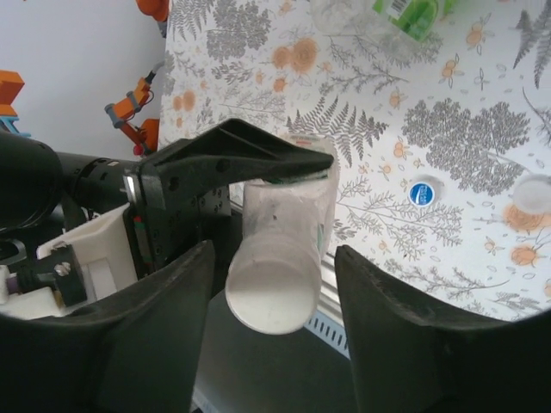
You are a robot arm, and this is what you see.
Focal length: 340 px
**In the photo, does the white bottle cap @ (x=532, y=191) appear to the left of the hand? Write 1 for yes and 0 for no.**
0

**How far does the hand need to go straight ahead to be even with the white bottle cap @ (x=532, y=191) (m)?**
0.134

